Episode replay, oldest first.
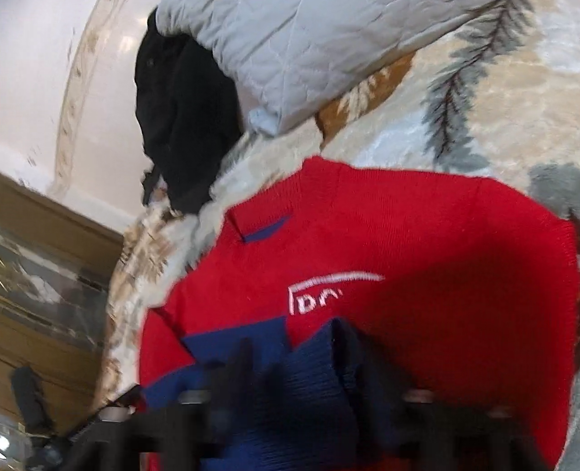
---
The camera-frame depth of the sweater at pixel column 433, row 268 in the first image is 10.7 cm.
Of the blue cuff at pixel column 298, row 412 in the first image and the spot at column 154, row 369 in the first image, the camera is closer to the blue cuff at pixel column 298, row 412 in the first image.
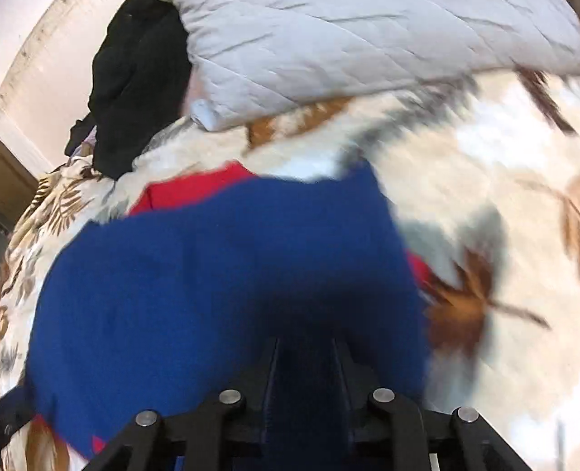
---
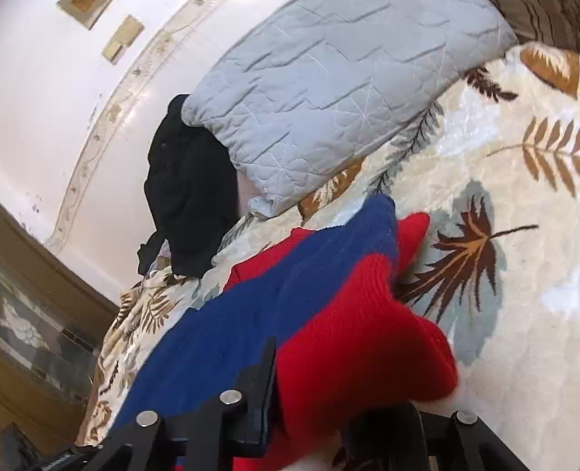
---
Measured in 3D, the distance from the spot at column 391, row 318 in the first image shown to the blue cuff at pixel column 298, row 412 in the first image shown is 5.7 cm.
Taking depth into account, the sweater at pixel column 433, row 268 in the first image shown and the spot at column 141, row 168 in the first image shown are 112.2 cm apart.
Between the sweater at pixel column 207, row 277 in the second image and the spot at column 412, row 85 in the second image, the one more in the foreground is the sweater at pixel column 207, row 277 in the second image.
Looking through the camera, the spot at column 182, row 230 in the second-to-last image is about 21.9 cm away.
